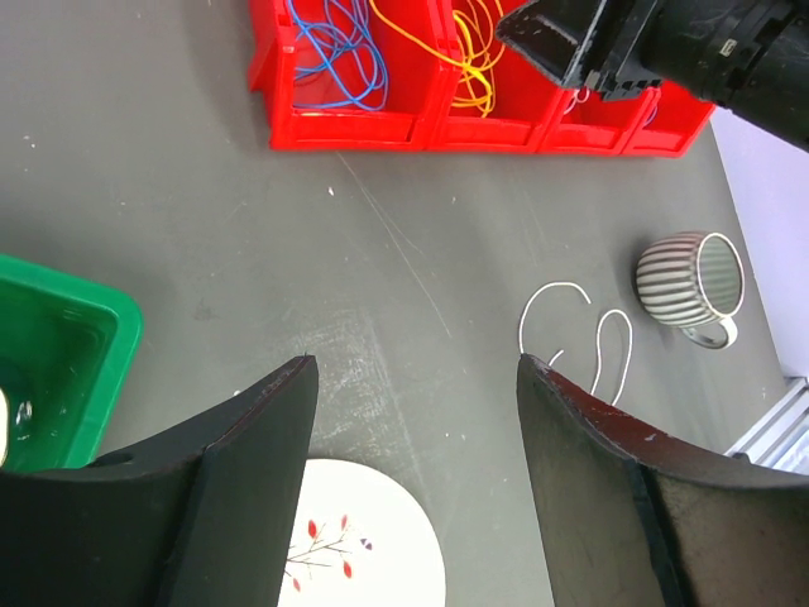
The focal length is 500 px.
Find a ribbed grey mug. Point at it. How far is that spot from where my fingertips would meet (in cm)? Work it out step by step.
Where the fingertips would meet: at (414, 367), depth ≈ 14.9 cm
Ribbed grey mug: at (689, 277), depth ≈ 47.8 cm
Forward = object depth − fingertip depth = 47.8 − 14.9 = 32.9 cm
Right of the fingertips ≈ 27.1 cm
Down from the fingertips ≈ -4.5 cm
Total distance = √(forward² + right² + down²) = √(32.9² + 27.1² + (-4.5)²) = 42.9 cm
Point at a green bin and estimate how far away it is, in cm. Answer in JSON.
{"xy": [71, 329], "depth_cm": 26.9}
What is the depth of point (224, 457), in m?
0.081
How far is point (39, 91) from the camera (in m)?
0.282
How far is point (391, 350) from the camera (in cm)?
38.0
